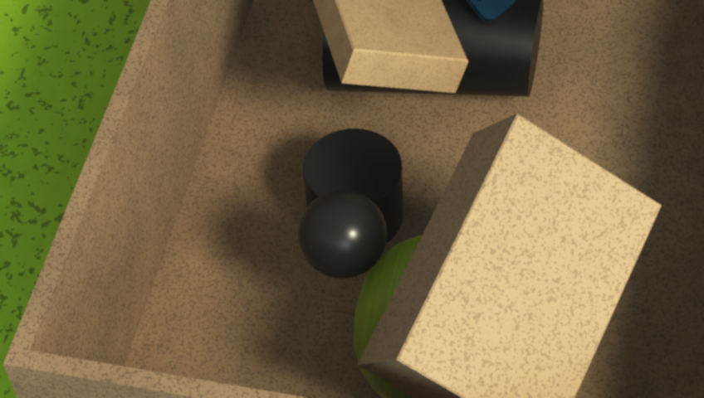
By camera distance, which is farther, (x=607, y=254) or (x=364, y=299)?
(x=364, y=299)

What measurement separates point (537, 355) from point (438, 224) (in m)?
0.070

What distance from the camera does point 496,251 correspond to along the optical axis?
0.633m

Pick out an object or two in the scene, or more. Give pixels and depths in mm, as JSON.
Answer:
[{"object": "box", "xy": [512, 272], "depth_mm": 634}]

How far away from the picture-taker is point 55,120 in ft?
2.814

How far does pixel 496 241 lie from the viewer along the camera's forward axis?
2.080 ft

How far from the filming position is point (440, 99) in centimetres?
85.1

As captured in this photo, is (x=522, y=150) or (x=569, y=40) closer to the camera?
(x=522, y=150)

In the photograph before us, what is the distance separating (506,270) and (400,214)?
0.166 metres

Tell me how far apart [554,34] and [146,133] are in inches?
10.08

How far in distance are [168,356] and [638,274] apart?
231 millimetres

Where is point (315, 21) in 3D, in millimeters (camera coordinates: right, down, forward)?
(-20, -99, 890)

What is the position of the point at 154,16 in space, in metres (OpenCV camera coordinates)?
(-0.091, -0.084, 0.735)

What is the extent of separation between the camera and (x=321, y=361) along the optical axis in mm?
756

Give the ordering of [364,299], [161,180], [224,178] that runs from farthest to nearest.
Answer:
1. [224,178]
2. [161,180]
3. [364,299]

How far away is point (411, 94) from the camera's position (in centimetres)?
85.4

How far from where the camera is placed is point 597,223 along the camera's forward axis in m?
0.650

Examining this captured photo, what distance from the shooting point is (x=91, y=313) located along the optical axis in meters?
0.698
